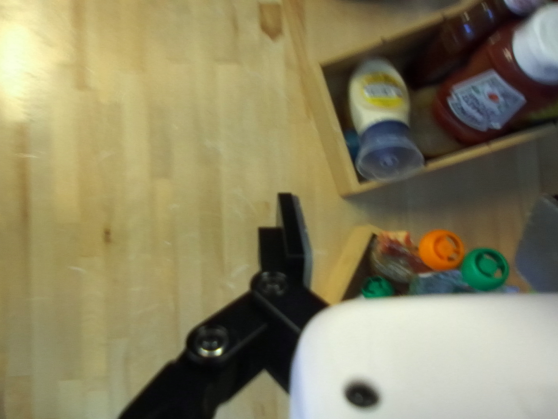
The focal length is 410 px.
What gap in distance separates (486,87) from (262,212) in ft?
0.849

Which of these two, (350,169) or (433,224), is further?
(433,224)

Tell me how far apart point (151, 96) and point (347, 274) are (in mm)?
306

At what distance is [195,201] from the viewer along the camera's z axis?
1.573 ft

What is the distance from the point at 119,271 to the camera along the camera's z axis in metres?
0.468

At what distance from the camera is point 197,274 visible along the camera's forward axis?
0.478 meters

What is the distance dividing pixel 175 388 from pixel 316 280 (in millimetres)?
414

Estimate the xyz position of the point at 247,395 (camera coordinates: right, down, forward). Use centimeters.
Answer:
(-3.7, 21.8, 48.0)

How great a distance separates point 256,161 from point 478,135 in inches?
9.39

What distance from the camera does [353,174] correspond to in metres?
0.435

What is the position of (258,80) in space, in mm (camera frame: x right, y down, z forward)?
(-25, -157, 492)

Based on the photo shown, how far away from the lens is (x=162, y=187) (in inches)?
18.72

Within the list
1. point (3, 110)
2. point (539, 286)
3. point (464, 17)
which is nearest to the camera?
point (539, 286)

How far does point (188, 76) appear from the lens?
48.2 cm

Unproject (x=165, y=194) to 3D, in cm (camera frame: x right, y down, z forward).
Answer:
(-13.5, -1.7, 47.6)

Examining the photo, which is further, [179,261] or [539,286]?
[179,261]

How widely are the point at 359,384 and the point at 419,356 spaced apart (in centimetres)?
1.2

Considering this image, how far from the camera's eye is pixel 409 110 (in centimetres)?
46.3

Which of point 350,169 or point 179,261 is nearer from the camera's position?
point 350,169

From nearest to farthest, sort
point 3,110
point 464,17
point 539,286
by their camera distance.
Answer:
point 539,286 < point 464,17 < point 3,110

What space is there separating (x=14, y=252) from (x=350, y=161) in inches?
15.62

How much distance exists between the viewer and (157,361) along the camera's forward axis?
1.541 feet

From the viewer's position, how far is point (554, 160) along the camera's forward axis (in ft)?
1.742
